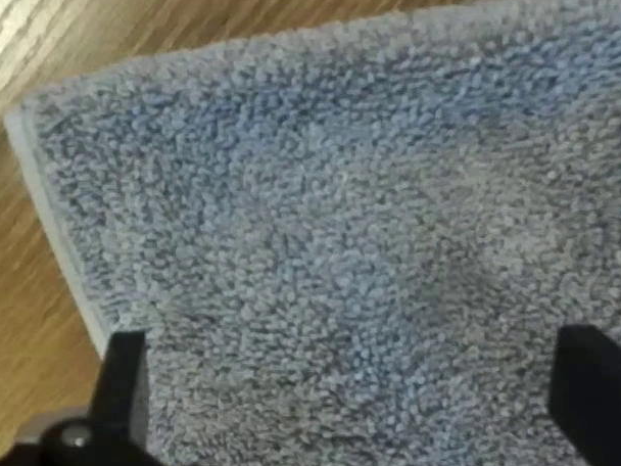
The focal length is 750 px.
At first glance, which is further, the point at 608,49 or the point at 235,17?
the point at 235,17

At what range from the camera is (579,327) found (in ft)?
0.529

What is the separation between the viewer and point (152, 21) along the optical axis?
0.595ft

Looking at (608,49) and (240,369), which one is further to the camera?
(240,369)

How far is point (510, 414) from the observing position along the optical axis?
18.1cm

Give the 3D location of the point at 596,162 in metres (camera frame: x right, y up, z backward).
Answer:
(0.059, 0.014, -0.165)

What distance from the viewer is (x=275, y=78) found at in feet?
0.524

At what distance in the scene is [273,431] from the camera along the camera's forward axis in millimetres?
190

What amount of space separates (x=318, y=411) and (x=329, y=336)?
21mm

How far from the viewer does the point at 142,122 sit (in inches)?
6.34

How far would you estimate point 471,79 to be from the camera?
15.9 cm

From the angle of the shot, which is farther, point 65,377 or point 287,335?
point 65,377

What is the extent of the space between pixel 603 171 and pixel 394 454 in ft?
0.268

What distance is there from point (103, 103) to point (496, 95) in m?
0.082

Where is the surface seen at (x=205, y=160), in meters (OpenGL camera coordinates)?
(-0.023, 0.016, -0.165)

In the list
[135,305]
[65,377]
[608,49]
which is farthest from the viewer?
[65,377]

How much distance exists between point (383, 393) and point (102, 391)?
8.0 centimetres

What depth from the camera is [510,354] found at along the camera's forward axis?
0.177 m

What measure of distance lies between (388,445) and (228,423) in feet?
0.134

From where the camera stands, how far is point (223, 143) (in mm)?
165

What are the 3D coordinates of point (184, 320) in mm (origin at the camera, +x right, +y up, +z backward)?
(-31, -21, -180)

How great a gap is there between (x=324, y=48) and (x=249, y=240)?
4.5 cm

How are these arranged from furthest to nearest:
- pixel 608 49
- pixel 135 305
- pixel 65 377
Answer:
pixel 65 377 → pixel 135 305 → pixel 608 49
